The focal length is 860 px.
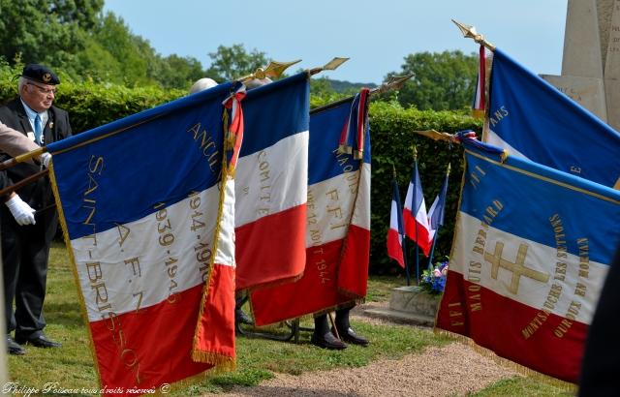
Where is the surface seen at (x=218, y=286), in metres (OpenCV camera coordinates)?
(-0.50, 0.48, 4.64)

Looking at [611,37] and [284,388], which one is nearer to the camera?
[284,388]

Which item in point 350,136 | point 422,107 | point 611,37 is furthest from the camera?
point 422,107

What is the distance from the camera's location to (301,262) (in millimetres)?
5832

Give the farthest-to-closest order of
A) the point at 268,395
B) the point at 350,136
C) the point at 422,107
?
the point at 422,107, the point at 350,136, the point at 268,395

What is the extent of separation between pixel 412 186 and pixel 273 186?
3576 mm

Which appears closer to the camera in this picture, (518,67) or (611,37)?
(518,67)

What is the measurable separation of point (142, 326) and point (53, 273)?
5760 mm

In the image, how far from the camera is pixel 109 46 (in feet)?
246

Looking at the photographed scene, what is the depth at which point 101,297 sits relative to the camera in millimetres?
4605

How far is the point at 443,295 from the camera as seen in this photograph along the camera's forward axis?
17.4 ft

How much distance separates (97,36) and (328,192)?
70265mm

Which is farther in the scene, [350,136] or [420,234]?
[420,234]

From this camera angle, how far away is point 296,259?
579 centimetres

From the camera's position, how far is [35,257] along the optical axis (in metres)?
6.16

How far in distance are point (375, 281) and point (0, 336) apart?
32.4 feet

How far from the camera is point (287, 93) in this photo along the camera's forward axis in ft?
18.9

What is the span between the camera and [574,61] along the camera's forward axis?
8.96 m

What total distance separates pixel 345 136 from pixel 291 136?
0.82m

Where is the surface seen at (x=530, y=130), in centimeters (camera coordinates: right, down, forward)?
(150, -46, 582)

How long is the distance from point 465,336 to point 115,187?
2.29 metres

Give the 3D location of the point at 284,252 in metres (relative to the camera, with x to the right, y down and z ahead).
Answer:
(-0.17, 0.36, 5.77)

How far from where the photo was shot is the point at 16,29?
149 ft
